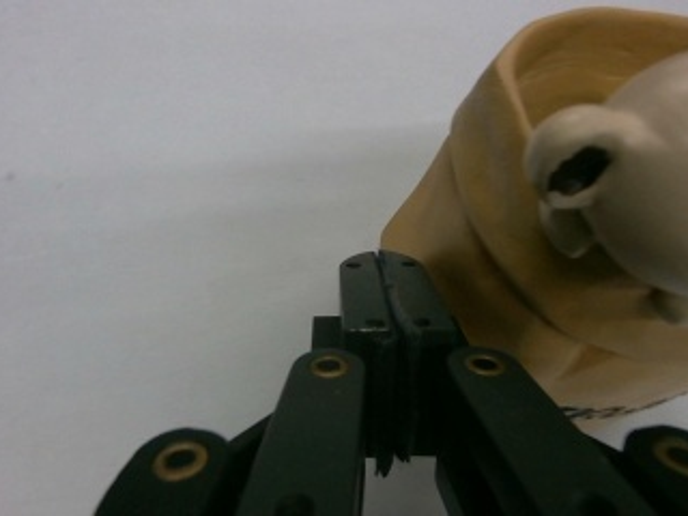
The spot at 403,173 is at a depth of 6.4 in.
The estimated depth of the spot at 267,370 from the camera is 4.7 in.
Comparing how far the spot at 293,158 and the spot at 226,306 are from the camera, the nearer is the spot at 226,306.
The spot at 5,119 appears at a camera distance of 5.9 in.
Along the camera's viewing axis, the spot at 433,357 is 3.0 in out.
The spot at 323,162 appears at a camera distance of 6.3 in.
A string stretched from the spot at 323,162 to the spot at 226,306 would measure 2.4 in.
